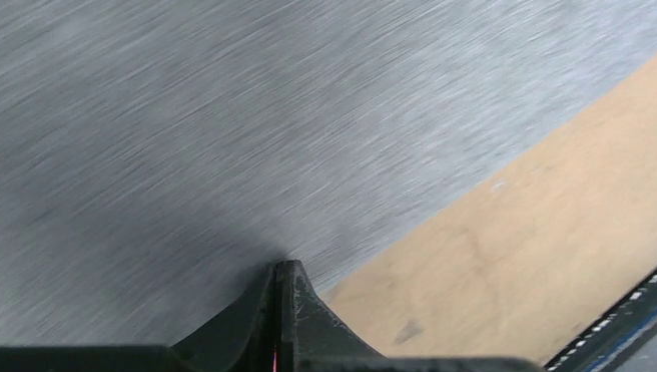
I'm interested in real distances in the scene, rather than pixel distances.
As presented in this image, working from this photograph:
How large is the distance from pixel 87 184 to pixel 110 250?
0.022 m

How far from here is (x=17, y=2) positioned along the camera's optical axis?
83mm

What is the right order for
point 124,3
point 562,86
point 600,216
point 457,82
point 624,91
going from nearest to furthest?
point 124,3 → point 457,82 → point 562,86 → point 624,91 → point 600,216

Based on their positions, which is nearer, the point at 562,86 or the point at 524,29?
the point at 524,29

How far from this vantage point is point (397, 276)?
187mm

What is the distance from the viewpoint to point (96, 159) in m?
0.105

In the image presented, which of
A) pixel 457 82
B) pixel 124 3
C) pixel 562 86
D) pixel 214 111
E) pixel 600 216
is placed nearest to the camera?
pixel 124 3

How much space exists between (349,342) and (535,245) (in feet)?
0.601

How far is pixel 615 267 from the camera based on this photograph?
0.303 m

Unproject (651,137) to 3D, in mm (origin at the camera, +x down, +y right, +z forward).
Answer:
(-25, 168, 232)

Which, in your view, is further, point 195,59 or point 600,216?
point 600,216

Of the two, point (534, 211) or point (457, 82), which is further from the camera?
point (534, 211)

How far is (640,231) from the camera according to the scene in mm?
292

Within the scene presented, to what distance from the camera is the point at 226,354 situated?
7.3 cm

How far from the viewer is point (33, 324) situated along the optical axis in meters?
0.117

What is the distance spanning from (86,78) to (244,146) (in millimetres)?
43

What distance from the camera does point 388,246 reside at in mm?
172

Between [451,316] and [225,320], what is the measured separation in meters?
0.166

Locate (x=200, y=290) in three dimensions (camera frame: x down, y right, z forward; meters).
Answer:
(0.034, -0.042, 0.140)

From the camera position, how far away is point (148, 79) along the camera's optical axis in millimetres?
102

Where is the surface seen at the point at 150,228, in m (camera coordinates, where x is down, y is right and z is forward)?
(0.012, -0.051, 0.120)

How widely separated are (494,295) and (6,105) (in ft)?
0.762

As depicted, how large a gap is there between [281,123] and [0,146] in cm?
6.9
